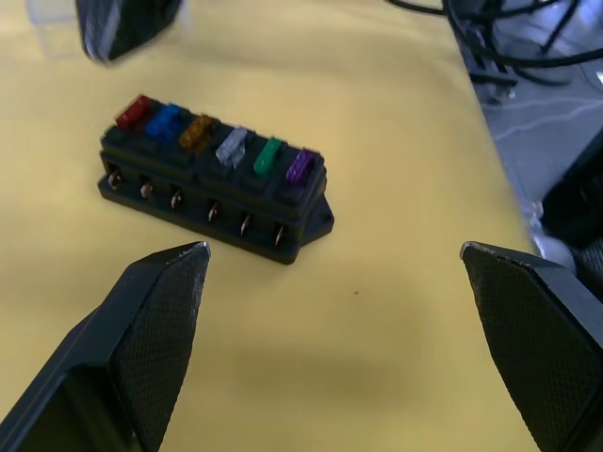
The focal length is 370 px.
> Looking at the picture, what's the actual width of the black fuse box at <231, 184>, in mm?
It measures about 49 millimeters.
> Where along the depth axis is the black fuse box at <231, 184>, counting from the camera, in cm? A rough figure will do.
15 centimeters, roughly.
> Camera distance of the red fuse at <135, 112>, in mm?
The camera is 160 millimeters from the red fuse at <135, 112>.
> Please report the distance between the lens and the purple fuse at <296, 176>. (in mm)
Its depth is about 148 millimeters.
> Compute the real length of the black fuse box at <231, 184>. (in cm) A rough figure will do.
Probably 11 centimeters.
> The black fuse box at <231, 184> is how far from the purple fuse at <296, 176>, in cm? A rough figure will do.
Somewhere around 3 centimeters.
